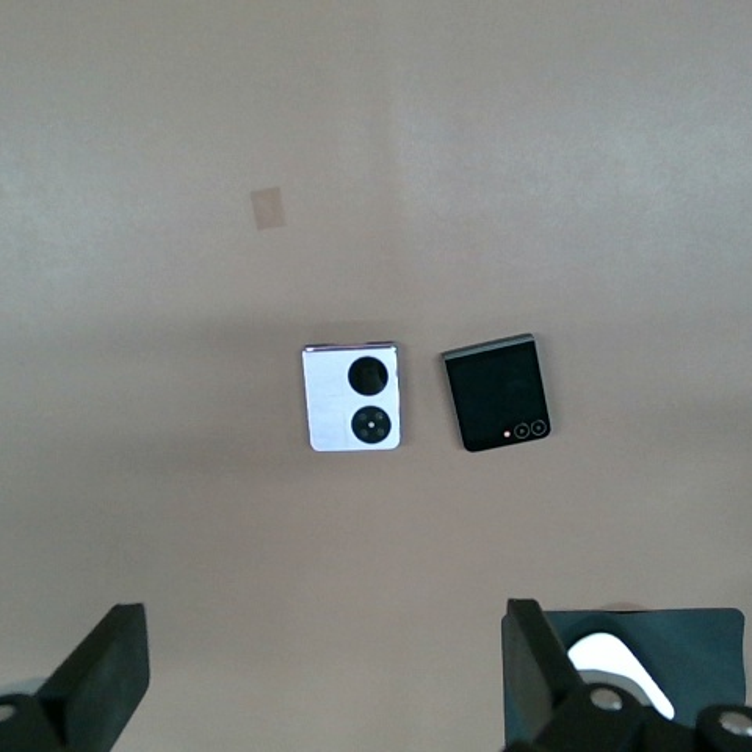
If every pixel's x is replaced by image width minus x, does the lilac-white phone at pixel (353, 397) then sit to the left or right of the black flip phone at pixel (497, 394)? right
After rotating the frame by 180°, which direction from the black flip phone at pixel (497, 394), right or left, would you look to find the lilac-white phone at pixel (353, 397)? right
